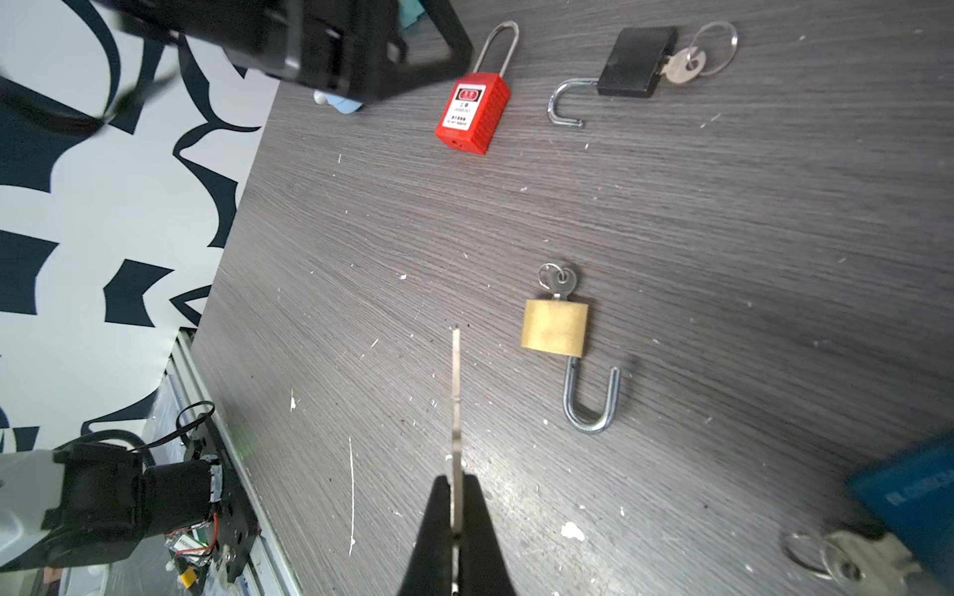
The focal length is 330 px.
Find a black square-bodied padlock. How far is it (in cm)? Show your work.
Location: (644, 46)
Endpoints: (612, 49), (660, 71)
Size in the image = sqrt((660 - 612)**2 + (71 - 49)**2) = 53 px
Physical size ~ 3.0 cm
Depth = focal length * physical size / size in the image = 330 * 3.0 / 53 = 18.7 cm
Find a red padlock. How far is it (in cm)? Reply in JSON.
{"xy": [482, 92], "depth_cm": 23.0}
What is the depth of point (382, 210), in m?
0.306
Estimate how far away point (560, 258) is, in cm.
19.7
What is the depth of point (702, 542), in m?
0.139
